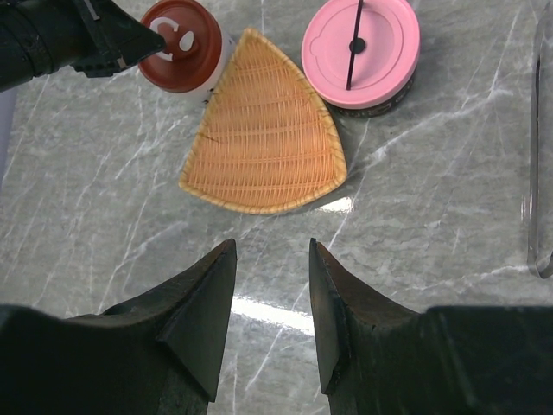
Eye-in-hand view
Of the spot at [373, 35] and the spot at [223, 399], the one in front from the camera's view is the spot at [373, 35].
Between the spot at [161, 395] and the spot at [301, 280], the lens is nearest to the spot at [161, 395].
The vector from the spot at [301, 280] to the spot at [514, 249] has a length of 23.9 cm.
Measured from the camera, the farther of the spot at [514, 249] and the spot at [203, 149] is the spot at [203, 149].
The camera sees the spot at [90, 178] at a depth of 59.0 cm.
